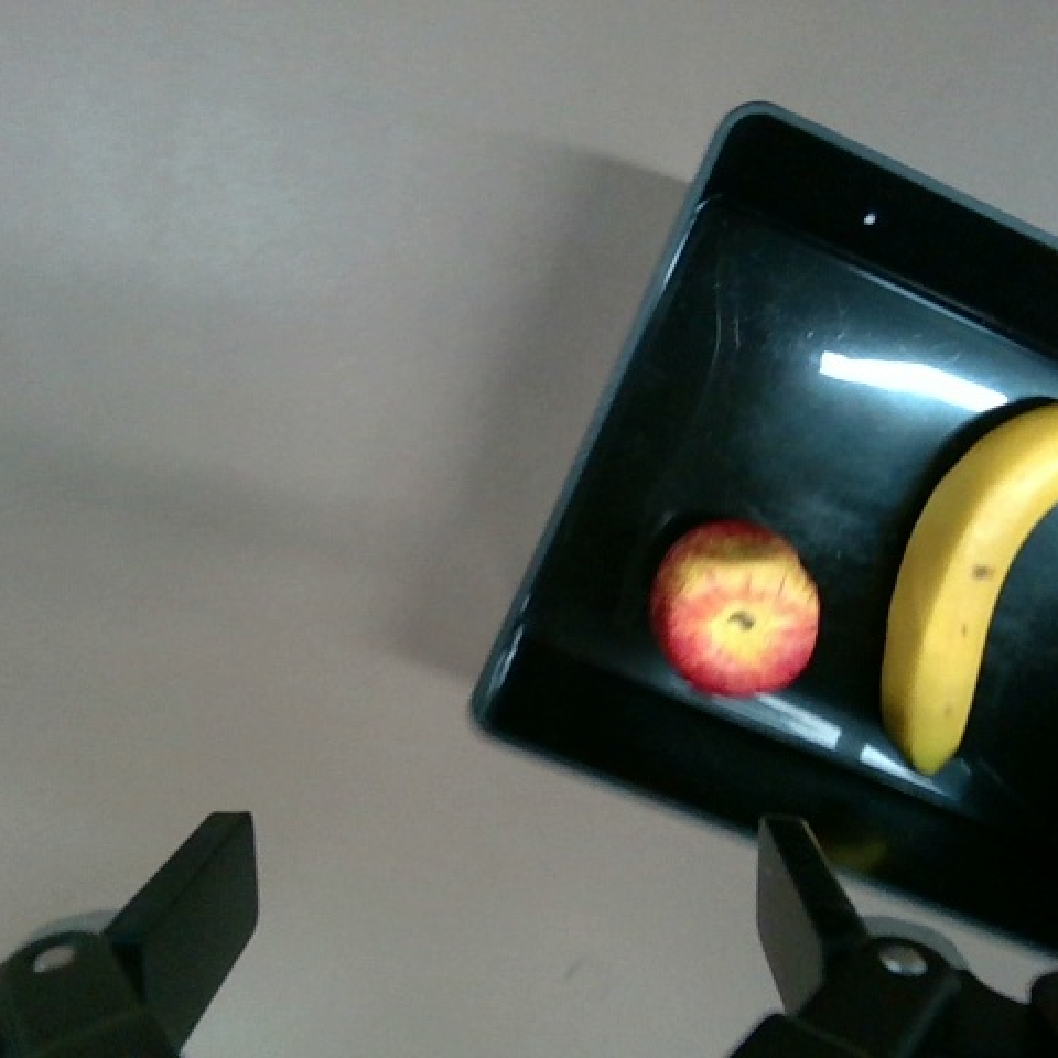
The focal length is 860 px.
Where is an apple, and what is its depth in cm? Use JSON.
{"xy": [732, 589], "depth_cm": 34.1}
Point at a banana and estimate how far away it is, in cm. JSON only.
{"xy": [1050, 450], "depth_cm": 35.8}
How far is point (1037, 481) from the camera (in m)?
0.36
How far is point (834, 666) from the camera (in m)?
0.42
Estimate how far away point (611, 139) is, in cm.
36.7
